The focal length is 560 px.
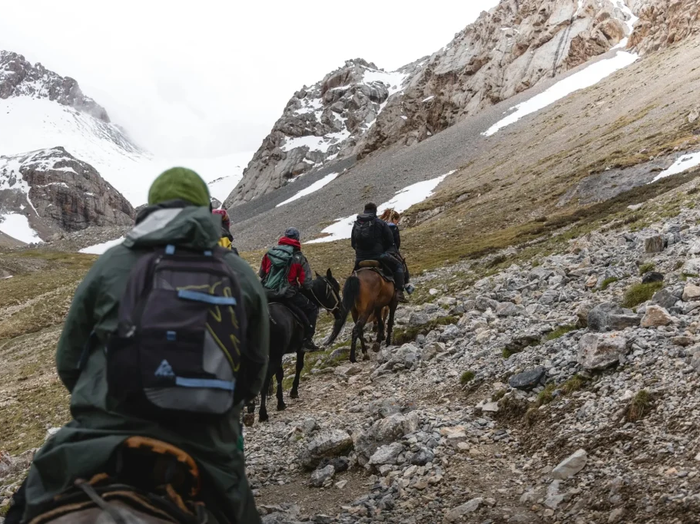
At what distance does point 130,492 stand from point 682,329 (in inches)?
339

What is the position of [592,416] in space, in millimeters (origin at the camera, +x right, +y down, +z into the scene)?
(3248, 2071, 7544)

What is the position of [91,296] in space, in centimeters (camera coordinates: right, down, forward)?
(-173, 23, 377)

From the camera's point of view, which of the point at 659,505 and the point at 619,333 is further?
the point at 619,333

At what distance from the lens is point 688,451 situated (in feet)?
20.2

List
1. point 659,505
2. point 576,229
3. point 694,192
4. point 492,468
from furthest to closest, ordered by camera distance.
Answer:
point 576,229, point 694,192, point 492,468, point 659,505

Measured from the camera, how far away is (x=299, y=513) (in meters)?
7.42

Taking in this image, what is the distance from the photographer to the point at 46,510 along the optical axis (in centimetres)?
325

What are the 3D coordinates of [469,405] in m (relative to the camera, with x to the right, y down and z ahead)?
(2.05, 2.46, 9.62)

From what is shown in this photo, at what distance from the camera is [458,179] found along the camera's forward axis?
78279 millimetres

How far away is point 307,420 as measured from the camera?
1051 centimetres

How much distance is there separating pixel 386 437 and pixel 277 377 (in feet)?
15.4

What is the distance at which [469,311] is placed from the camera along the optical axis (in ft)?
50.1

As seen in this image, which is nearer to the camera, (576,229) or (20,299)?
(576,229)

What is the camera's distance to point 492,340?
12478mm

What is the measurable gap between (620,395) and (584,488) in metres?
1.84

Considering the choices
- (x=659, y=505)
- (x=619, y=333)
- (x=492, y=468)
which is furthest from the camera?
(x=619, y=333)

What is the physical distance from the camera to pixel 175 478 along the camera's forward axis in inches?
135

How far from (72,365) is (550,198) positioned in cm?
4510

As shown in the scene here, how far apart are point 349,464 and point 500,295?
8825mm

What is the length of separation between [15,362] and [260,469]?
2637 centimetres

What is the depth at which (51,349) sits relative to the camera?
3104 centimetres

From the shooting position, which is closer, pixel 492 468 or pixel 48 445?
pixel 48 445
